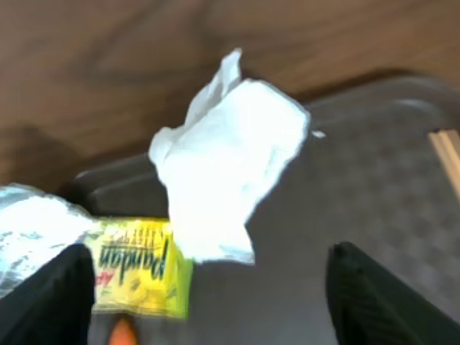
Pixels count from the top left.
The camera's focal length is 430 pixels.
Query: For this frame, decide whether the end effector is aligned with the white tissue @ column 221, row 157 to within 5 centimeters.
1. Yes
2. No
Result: 2
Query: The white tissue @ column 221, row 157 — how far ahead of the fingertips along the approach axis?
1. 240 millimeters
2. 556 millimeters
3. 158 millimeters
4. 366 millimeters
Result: 3
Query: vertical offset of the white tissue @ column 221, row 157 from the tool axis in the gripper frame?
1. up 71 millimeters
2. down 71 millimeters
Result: 2
